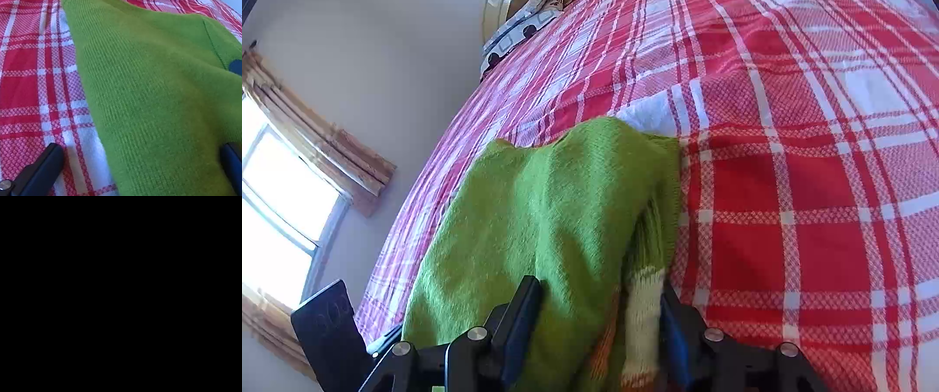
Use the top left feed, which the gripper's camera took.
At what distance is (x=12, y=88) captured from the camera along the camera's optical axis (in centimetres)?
13.0

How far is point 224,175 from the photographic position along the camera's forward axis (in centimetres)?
8.8

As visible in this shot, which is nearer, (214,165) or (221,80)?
(214,165)

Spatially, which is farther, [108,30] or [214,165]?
[108,30]

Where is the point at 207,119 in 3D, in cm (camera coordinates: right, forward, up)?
(5.4, 10.8, -1.4)

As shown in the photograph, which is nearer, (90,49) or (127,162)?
(127,162)

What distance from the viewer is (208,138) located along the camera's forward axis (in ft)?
0.321

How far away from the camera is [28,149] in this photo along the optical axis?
0.353 ft

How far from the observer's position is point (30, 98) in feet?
0.428

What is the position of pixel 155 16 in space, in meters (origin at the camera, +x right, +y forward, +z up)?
(0.040, 0.200, 0.097)

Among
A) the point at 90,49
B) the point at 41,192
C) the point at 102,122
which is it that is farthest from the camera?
the point at 90,49

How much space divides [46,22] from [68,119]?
128 mm

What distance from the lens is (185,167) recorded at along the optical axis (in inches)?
3.26

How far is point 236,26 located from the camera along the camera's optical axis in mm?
384

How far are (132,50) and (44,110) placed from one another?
0.076 m

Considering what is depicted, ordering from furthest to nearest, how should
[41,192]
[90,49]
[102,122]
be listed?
[90,49] → [102,122] → [41,192]

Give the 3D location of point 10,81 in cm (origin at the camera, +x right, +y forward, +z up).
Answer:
(-9.2, 13.3, 1.2)

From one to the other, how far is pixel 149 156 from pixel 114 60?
6.1 cm

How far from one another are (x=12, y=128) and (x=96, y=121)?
62 mm

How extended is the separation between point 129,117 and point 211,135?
5.2 centimetres

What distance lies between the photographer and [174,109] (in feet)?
0.313

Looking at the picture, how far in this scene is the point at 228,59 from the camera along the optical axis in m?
0.175

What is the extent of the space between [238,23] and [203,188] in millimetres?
519
